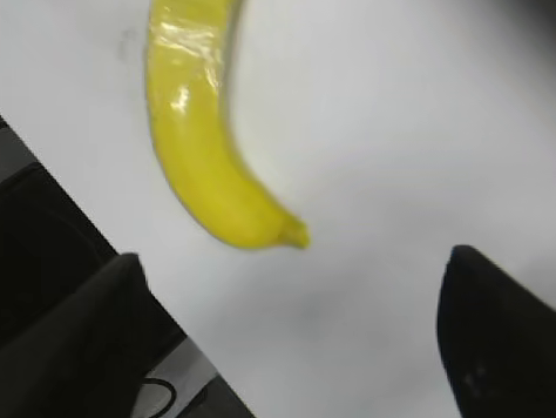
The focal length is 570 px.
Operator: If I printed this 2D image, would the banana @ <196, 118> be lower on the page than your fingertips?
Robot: Nope
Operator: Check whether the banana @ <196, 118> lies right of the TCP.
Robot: Nope
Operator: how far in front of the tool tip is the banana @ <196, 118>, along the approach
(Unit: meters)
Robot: 0.150
